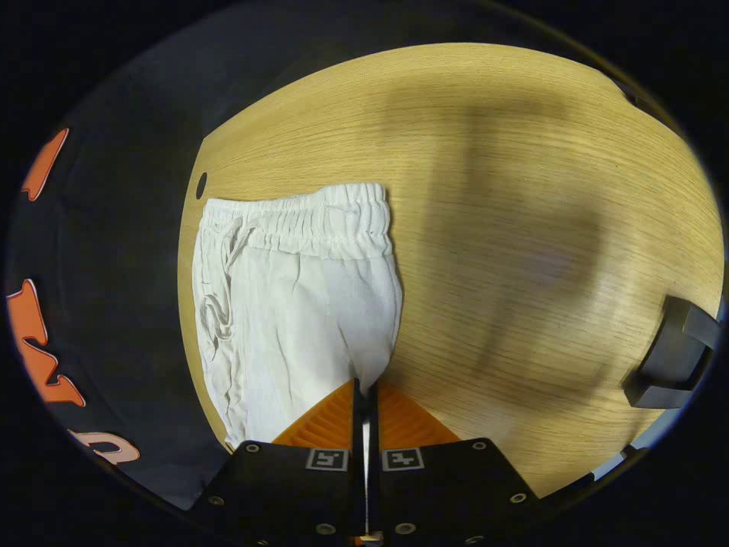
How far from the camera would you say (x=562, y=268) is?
0.253 feet

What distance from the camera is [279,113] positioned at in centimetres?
19.9

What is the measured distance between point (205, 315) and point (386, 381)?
0.776 feet

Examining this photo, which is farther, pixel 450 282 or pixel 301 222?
pixel 301 222

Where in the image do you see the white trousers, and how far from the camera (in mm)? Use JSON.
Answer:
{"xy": [299, 296], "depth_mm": 152}

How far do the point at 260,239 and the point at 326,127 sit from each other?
0.115 m

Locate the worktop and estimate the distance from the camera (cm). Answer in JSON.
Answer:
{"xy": [519, 191], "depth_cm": 8.6}

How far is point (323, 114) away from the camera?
0.517 feet

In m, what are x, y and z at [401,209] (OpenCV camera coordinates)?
(0.019, -0.038, 0.122)

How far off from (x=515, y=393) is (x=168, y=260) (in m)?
0.619

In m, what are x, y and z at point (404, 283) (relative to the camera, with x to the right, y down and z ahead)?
(0.020, 0.006, 0.123)

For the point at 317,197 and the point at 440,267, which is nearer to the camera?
the point at 440,267

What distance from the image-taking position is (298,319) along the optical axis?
0.151m

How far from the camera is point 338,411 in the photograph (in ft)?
0.321

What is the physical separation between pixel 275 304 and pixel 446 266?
12.2cm

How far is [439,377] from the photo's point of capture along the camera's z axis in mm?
111

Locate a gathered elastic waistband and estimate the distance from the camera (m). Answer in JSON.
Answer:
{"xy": [307, 220], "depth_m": 0.153}

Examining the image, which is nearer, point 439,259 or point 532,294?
point 532,294

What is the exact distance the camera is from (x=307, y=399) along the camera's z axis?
0.150 meters

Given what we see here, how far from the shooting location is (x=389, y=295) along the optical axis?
0.408 ft
